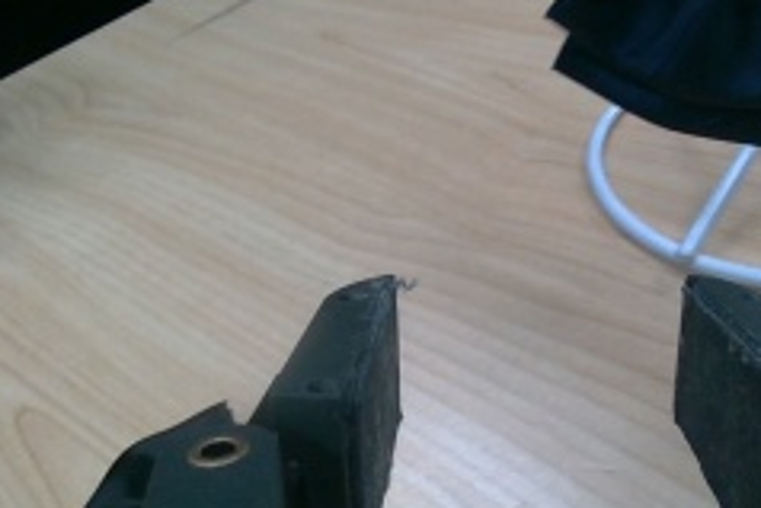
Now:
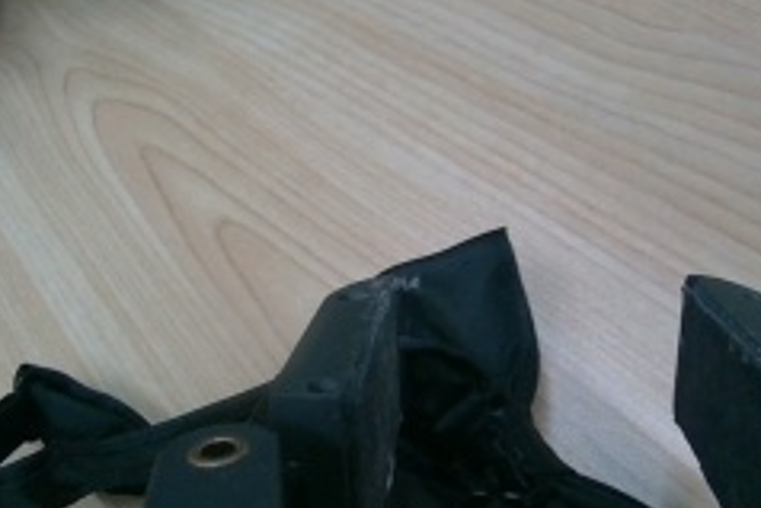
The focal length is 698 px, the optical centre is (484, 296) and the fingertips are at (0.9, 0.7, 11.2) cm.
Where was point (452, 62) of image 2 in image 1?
[226, 253]
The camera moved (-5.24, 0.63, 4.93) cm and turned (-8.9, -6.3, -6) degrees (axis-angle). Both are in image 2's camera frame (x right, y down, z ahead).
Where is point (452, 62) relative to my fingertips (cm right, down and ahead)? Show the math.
Same point in image 1: (226, 253)
Lens distortion: small
With the camera's turn undone = (226, 253) rotated by (8.9, 6.3, 6) degrees = (316, 123)
Disparity in x = 316 - 452 = -136 px
Pixels from centre = 316 - 484 = -168 px
Depth = (focal length * move right - pixels from centre * move ahead) / disparity = (698 * (-5.24) - (-168) * 4.93) / (-136) = (-3657.52 - (-828.24)) / (-136) = -2829.28 / (-136) = 20.8 cm
Right of the camera = (x - centre x) * depth / focal length = (452 - 484) * 20.8 / 698 = -1.0 cm
Down from the camera = (y - centre y) * depth / focal length = (62 - 296) * 20.8 / 698 = -7.0 cm
Offset = (right, down, depth) - fingertips = (-1.0, -7.0, 20.8) - (0.9, 0.7, 11.2) = (-1.9, -7.7, 9.6) cm
Between the fingers? no
